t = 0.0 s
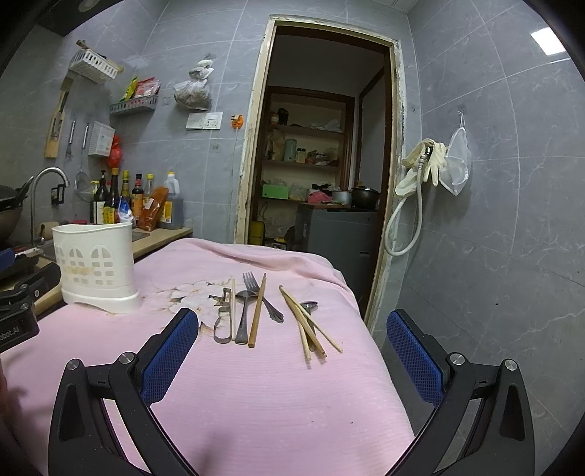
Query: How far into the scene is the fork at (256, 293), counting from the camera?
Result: 15.7 in
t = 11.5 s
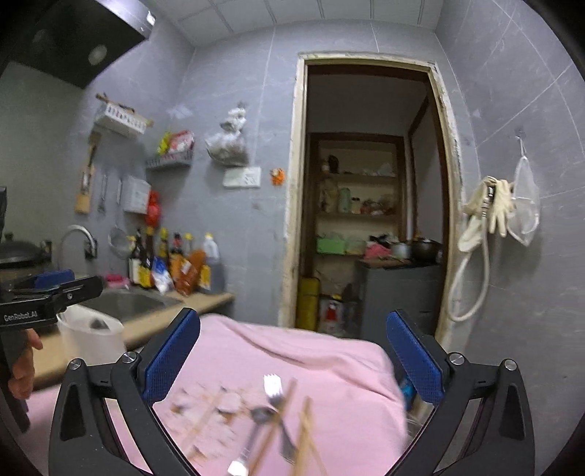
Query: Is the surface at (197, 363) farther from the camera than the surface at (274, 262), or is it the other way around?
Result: the surface at (274, 262)
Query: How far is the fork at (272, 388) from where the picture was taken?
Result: 12.8 in
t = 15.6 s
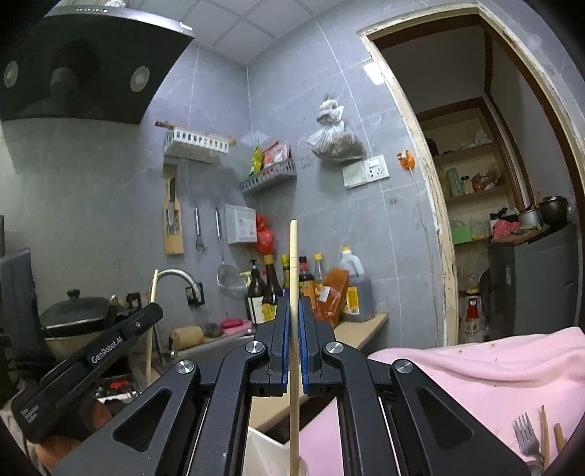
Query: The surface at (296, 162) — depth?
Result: 37.3 in
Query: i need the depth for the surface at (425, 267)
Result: 24.9 in
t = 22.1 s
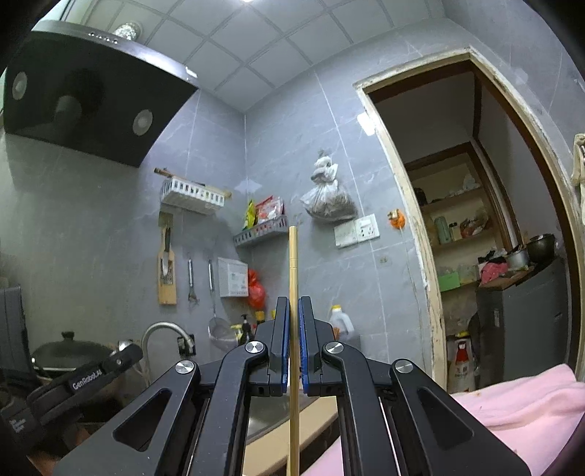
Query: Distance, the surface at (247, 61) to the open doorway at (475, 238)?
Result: 86.3 in
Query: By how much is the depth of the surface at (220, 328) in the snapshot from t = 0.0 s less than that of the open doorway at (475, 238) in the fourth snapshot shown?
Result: 46.9 in
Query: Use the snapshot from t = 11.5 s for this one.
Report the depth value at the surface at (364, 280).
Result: 48.6 in
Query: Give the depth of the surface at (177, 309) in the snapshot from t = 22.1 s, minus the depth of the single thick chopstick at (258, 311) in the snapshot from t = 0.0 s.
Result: 15.3 in
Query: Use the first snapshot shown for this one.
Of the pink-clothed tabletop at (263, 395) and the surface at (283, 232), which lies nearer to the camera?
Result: the pink-clothed tabletop at (263, 395)
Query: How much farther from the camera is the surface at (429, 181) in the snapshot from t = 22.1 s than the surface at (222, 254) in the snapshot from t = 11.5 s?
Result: 33.7 in
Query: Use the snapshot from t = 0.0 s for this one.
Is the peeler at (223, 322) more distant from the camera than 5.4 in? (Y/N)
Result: Y
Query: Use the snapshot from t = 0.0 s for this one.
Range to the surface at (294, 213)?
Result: 89.6 in
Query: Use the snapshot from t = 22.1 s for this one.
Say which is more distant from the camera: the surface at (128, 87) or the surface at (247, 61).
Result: the surface at (247, 61)
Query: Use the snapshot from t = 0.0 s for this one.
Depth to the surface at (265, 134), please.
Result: 82.1 in
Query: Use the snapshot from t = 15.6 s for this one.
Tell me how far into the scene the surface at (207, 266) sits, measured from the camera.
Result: 32.4 in
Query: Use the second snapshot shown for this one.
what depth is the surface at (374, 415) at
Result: 9.5 in
